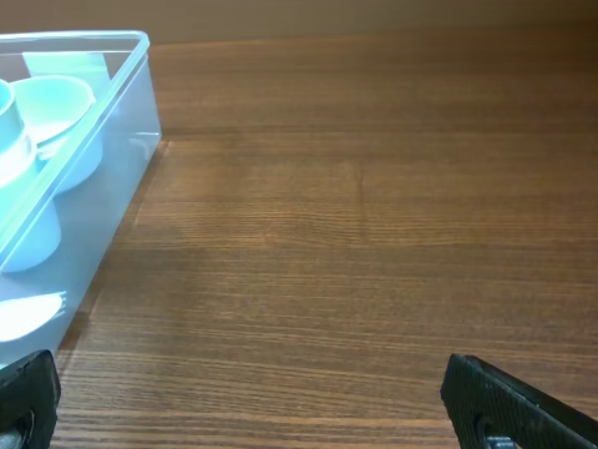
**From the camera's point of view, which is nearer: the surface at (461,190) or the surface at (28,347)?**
the surface at (28,347)

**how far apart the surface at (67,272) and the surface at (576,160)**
41.0 cm

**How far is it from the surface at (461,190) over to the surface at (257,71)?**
28.5 cm

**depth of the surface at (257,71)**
49.0 cm

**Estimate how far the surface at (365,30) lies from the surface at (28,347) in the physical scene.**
54.6 cm

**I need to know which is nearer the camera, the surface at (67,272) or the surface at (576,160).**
the surface at (67,272)

